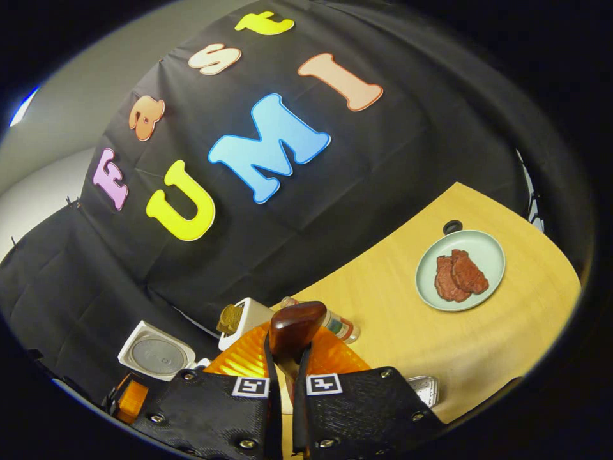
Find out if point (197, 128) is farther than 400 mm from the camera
Yes.
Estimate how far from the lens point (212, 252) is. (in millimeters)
826
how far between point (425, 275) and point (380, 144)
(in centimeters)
48.1
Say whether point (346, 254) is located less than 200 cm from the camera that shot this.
Yes.
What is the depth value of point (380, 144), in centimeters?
60.7
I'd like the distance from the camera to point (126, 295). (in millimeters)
773
